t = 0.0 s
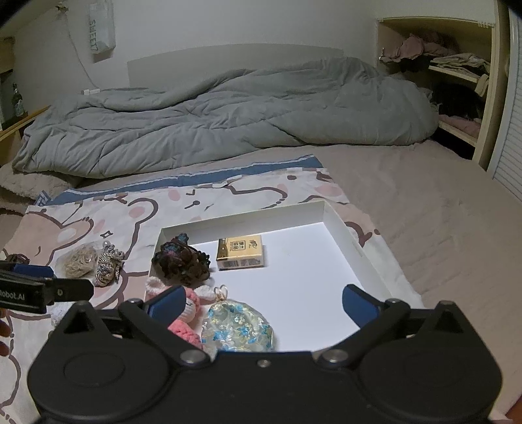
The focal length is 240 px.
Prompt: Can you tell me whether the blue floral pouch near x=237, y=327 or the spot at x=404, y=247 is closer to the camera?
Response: The blue floral pouch near x=237, y=327.

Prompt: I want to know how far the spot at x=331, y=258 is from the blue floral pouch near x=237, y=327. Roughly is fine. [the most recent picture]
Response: 8 inches.

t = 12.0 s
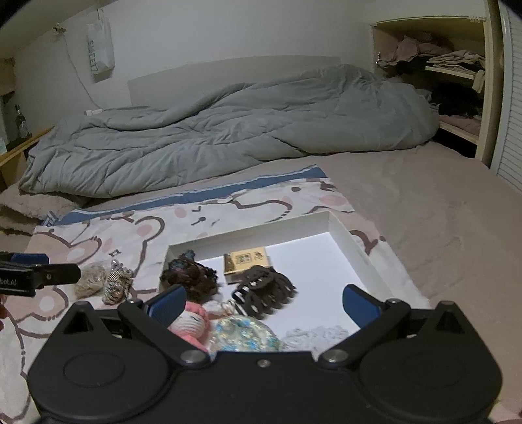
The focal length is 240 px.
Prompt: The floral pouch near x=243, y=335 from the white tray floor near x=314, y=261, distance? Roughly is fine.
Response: 8 inches.

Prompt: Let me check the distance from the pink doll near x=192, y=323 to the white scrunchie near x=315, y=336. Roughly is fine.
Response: 6 inches.

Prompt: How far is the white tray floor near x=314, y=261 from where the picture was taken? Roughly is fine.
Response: 16 inches.

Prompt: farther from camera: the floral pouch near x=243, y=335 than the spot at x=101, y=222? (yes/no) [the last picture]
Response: No.

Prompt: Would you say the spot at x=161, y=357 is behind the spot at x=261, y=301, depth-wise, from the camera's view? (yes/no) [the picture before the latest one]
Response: No.

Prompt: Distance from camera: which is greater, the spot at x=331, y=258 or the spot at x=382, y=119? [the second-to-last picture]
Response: The spot at x=382, y=119.

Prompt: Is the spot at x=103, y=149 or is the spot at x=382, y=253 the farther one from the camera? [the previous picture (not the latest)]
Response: The spot at x=103, y=149.

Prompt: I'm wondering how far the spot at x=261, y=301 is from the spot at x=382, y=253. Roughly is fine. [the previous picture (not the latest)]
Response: 8 inches.

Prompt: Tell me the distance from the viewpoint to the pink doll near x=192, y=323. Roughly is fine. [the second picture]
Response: 11 inches.

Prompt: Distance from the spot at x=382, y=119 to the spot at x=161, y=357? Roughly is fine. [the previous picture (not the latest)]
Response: 40 inches.

